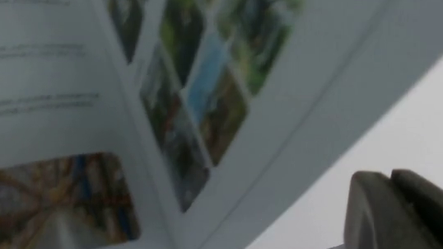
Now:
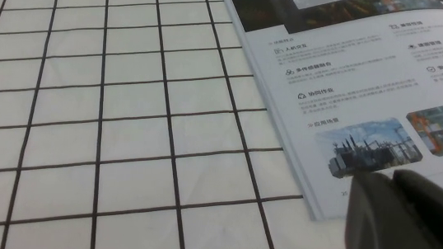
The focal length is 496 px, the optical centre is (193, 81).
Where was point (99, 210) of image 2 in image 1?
out of view
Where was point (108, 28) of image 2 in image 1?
out of view
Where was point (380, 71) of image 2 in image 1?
out of view
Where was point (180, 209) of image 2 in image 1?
out of view
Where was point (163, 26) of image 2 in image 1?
out of view
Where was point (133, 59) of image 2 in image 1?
out of view
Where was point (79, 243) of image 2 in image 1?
out of view
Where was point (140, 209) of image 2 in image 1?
out of view
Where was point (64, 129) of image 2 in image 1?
out of view
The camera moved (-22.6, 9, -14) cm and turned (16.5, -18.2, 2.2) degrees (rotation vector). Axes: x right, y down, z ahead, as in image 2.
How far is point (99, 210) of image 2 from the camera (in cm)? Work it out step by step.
Match in image 1: out of view, so can't triangulate
Depth ≈ 29.9 cm
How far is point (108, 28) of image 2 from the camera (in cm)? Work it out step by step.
Match in image 1: out of view, so can't triangulate
Depth ≈ 45.0 cm
